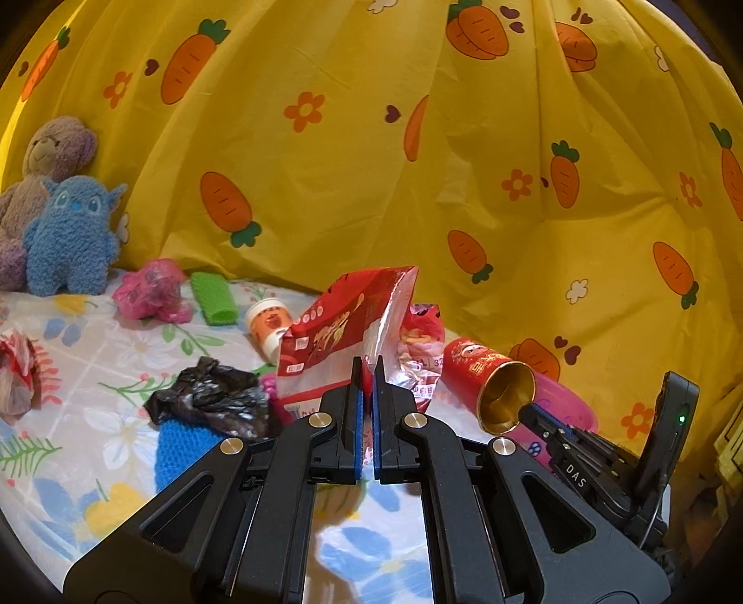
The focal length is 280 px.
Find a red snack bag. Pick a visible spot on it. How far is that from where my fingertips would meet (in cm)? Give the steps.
Where the fingertips would meet: pixel (367, 370), depth ≈ 13.1 cm
Red snack bag: pixel (360, 317), depth ≈ 14.3 cm
Ahead = object depth - fingertip depth = 14.3 - 13.1 = 1.2 cm
Right of the fingertips ≈ -0.4 cm
Down from the fingertips ≈ -2.4 cm
Distance = sqrt(ahead^2 + right^2 + down^2) = sqrt(1.2^2 + (-0.4)^2 + (-2.4)^2) = 2.7 cm
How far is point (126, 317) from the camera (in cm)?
29.5
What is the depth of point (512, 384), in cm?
22.4
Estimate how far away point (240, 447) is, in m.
0.07
